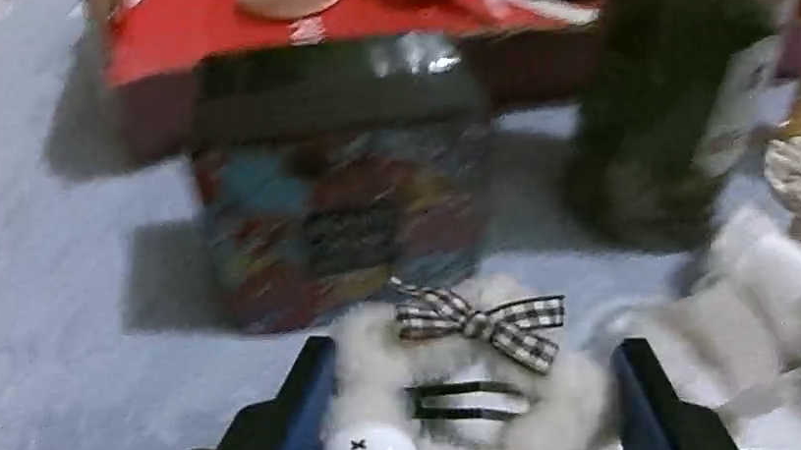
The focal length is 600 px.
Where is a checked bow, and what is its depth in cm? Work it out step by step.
Position in the image: (483, 323)
Edges: (398, 325), (550, 335)
Size in pixels = √((550 - 398)² + (335 - 325)²) = 152 px
Actual size ≈ 3.0 cm
Depth = focal length · actual size / size in pixels = 600 · 3.0 / 152 = 11.8 cm
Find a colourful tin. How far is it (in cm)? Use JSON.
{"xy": [341, 186], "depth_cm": 13.0}
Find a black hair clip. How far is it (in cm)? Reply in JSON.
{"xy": [469, 401], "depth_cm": 11.0}
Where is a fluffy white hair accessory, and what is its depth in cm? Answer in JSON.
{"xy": [475, 449], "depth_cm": 10.2}
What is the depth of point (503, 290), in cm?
12.2
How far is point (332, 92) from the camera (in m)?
0.130
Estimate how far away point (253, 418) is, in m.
0.089
